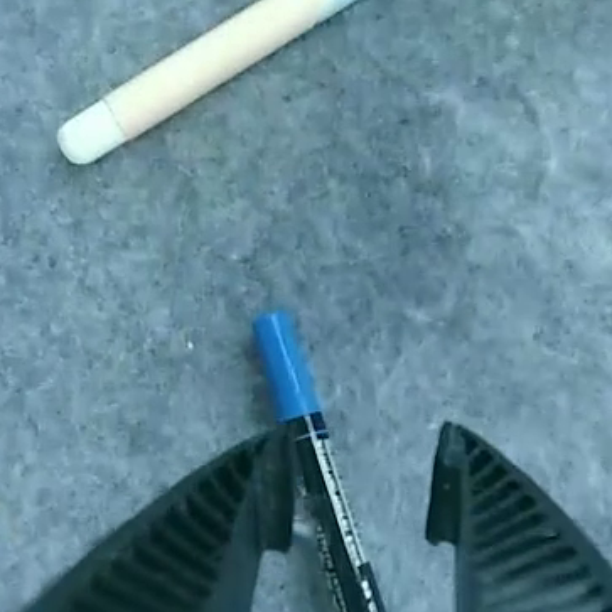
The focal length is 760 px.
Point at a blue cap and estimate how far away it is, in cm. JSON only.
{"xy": [287, 366], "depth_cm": 17.4}
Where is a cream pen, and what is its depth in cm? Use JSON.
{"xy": [280, 21], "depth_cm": 18.9}
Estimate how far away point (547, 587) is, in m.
0.09
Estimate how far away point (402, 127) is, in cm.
19.2
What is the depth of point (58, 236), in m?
0.19
